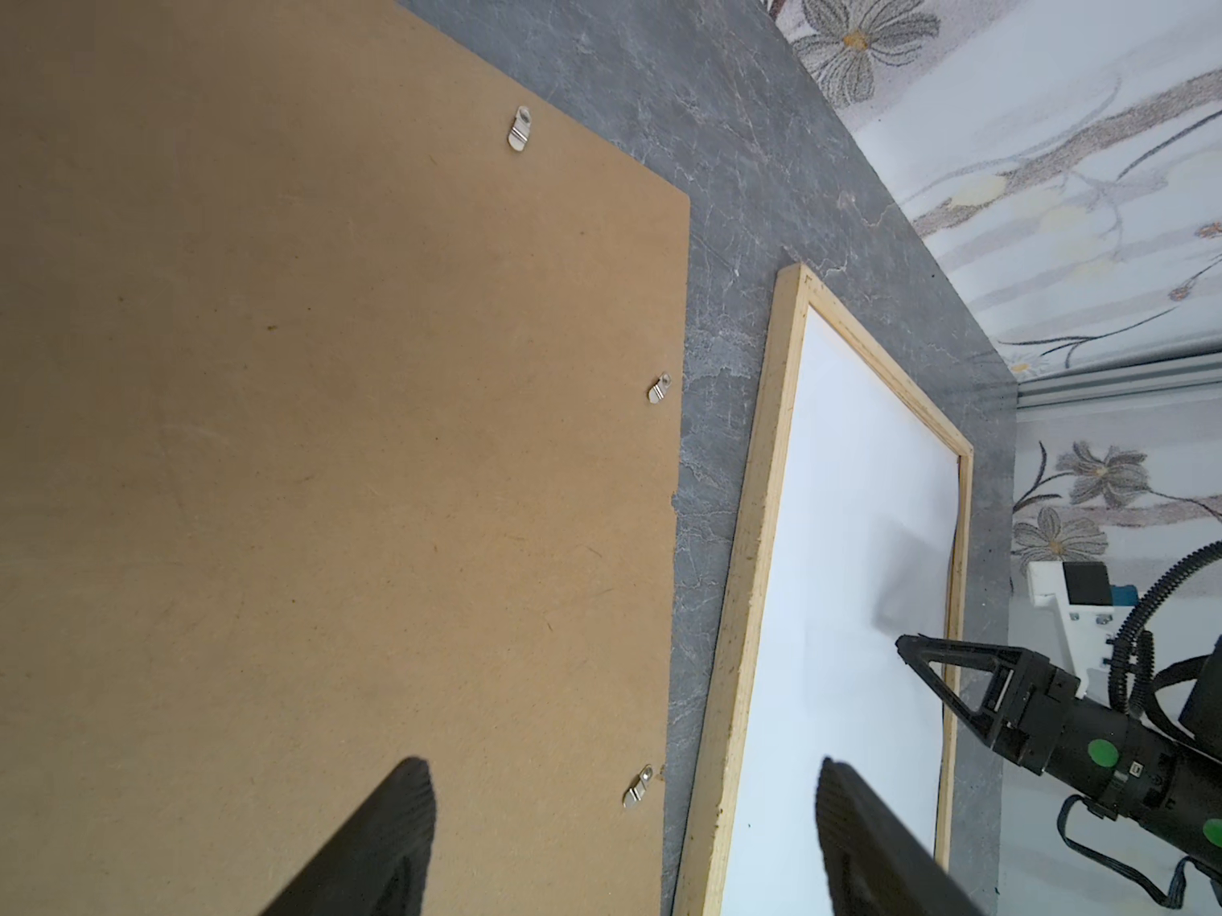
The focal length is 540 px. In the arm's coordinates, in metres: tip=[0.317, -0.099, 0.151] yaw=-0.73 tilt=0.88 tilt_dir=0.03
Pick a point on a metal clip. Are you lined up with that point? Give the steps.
Metal clip: at (522, 115)
Where the gripper would land if it went straight down: (371, 654)
Error right in the image ≈ 0.055 m
Error up in the image ≈ 0.221 m
Image right, in the arm's axes = (cos(yaw), sin(yaw)) = (cos(-0.73), sin(-0.73)) = (0.745, -0.667)
Image up, in the arm's axes = (-sin(yaw), cos(yaw)) = (0.667, 0.745)
Move = error right * image right + error up * image up = 0.055 * (0.745, -0.667) + 0.221 * (0.667, 0.745) = (0.188, 0.128) m
Goal = tip + move = (0.317, -0.099) + (0.188, 0.128) = (0.505, 0.029) m
Length of the move = sqrt(0.188^2 + 0.128^2) = 0.227 m
Lined up (within 0.02 m)? 0.227 >= 0.02, so no
